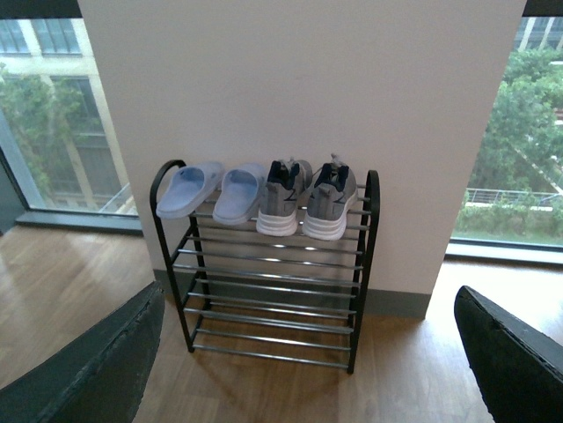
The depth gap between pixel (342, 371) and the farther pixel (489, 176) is 16.7 centimetres.
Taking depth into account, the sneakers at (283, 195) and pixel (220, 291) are 60.9 centimetres apart.
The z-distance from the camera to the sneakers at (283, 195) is 67.6 centimetres.
